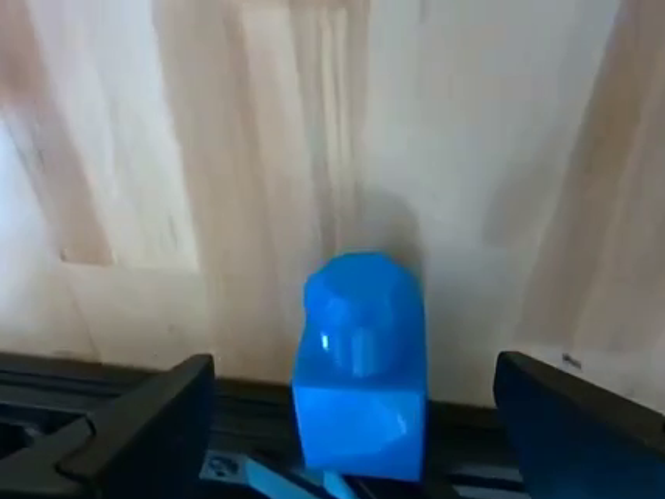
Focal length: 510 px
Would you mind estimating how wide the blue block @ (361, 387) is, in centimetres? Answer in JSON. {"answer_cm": 3.0}
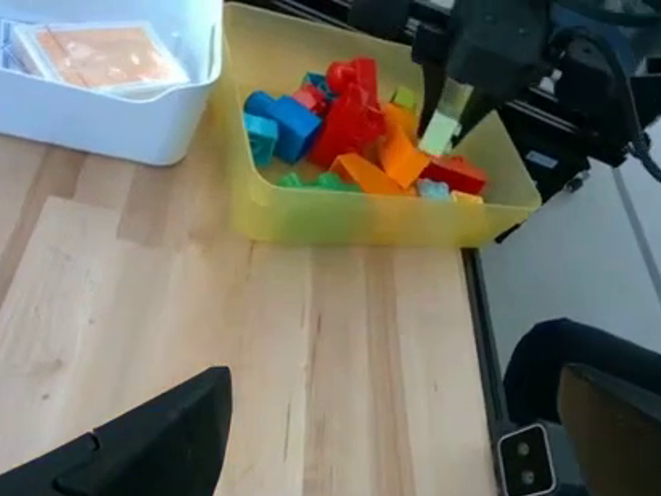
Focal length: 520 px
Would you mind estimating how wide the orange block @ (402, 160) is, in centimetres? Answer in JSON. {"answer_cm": 4.3}
